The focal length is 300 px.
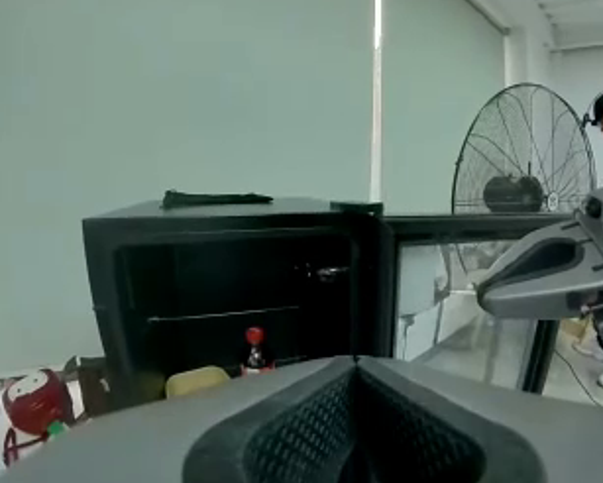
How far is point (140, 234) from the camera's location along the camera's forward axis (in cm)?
37.7

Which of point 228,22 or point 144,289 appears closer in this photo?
point 144,289

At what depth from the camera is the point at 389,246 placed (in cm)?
37.4

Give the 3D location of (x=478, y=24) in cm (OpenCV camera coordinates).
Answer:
(142.7, -180.6, 180.0)

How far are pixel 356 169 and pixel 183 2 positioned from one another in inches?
41.93

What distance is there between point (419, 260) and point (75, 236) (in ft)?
3.54

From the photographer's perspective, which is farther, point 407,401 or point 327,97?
point 327,97

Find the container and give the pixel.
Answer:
(197, 381)

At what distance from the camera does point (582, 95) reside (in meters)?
2.15

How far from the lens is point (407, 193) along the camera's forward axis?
5.435 ft

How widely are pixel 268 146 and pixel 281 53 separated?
41.3 cm

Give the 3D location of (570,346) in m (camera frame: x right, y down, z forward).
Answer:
(1.690, 0.741, 1.417)

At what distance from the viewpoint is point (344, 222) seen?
431 mm

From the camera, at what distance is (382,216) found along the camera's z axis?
0.38 meters

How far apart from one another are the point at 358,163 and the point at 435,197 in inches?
27.39

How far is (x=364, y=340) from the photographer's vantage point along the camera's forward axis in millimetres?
434

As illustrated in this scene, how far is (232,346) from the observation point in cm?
55.6

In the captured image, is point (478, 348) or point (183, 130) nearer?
point (478, 348)

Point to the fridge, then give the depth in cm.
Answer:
(230, 273), 51.1 cm
